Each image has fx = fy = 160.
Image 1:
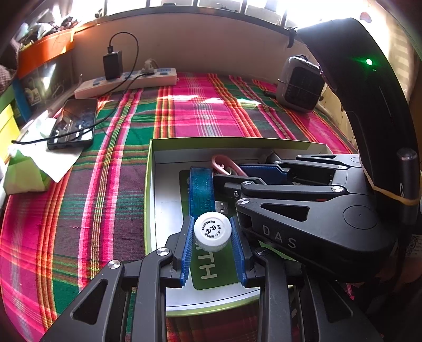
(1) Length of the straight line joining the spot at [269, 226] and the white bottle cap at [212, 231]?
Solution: 2.1 inches
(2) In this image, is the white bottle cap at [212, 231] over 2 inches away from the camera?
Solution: yep
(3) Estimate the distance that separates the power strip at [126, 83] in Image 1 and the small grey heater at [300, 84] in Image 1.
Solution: 15.5 inches
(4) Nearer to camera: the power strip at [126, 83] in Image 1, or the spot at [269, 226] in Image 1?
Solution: the spot at [269, 226] in Image 1
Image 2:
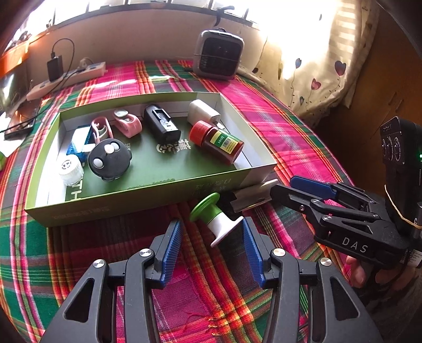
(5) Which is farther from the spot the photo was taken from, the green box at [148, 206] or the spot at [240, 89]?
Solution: the spot at [240, 89]
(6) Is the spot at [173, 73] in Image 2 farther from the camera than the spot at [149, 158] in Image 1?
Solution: yep
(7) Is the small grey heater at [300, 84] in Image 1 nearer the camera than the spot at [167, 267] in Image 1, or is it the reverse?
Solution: the spot at [167, 267] in Image 1
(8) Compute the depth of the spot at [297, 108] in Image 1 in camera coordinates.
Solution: 13.1 inches
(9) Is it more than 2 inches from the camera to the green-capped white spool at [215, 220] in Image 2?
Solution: yep
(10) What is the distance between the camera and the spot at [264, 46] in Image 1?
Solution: 14.4 inches
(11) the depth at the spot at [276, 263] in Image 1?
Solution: 2.6 inches
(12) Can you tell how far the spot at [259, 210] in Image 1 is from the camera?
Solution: 2.9 inches
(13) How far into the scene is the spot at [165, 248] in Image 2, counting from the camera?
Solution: 3.2 inches
